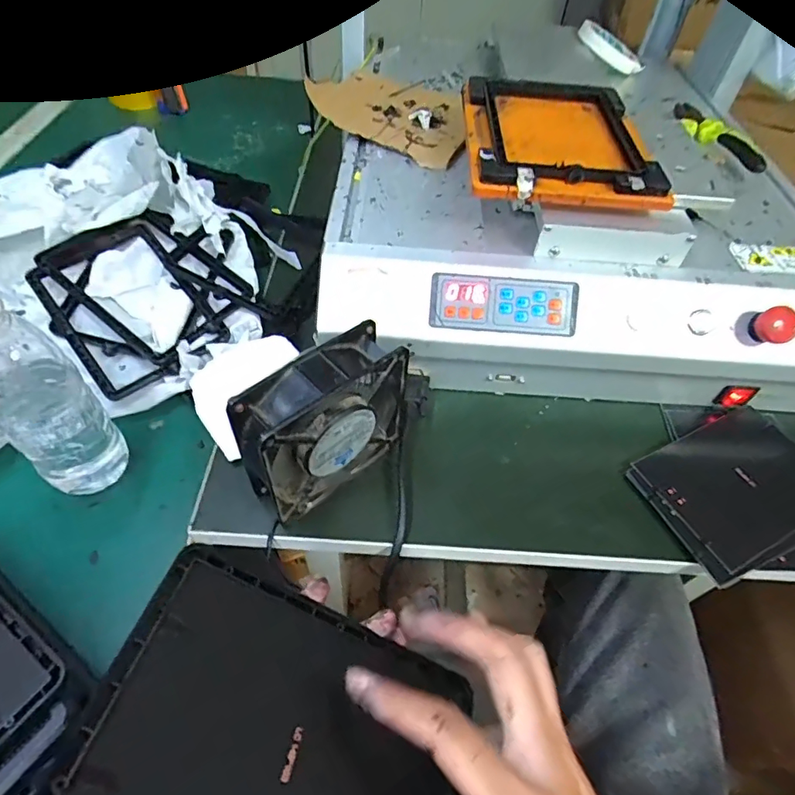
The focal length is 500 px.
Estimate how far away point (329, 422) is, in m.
0.334
